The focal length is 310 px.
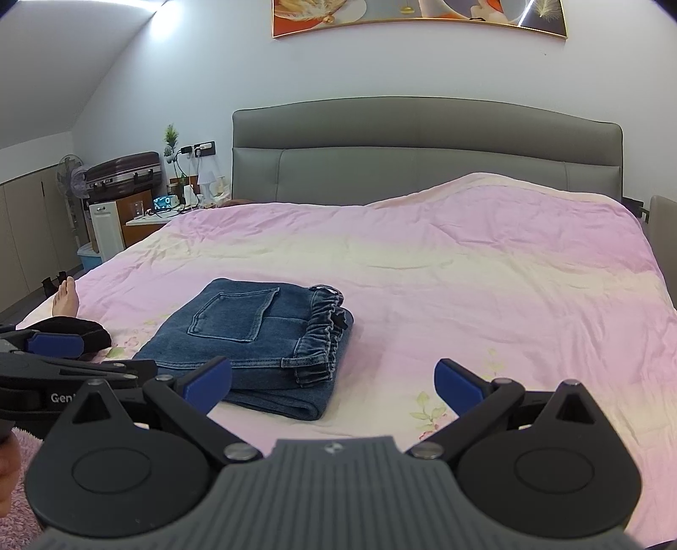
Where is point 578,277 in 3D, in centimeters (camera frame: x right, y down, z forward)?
(54.4, -1.4, 56.9)

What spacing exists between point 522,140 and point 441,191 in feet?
1.469

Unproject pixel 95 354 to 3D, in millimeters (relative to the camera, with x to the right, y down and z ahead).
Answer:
(-451, 131, 448)

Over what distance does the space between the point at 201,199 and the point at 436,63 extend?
4.652 feet

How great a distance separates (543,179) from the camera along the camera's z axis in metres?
1.019

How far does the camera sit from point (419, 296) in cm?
57.9

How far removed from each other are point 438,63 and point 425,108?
0.264 meters

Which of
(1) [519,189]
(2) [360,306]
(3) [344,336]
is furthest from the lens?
(1) [519,189]

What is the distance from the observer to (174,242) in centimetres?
90.3

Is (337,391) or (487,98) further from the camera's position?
(487,98)

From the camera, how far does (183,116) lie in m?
1.550

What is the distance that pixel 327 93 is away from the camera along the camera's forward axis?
1.307 m

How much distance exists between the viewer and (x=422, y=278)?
0.642 meters

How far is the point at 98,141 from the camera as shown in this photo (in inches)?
69.29

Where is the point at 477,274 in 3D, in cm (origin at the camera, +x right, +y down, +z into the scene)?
(29.7, -1.9, 63.7)

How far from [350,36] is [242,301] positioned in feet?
4.503

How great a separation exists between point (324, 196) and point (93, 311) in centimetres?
97.2

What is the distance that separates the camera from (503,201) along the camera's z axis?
0.838 metres

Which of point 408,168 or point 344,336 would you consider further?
point 408,168

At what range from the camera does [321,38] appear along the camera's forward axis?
119.2 centimetres

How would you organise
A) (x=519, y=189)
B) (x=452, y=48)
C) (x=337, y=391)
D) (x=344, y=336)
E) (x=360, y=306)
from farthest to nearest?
1. (x=452, y=48)
2. (x=519, y=189)
3. (x=360, y=306)
4. (x=344, y=336)
5. (x=337, y=391)

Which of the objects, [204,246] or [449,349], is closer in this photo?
[449,349]

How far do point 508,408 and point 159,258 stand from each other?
3.068 ft
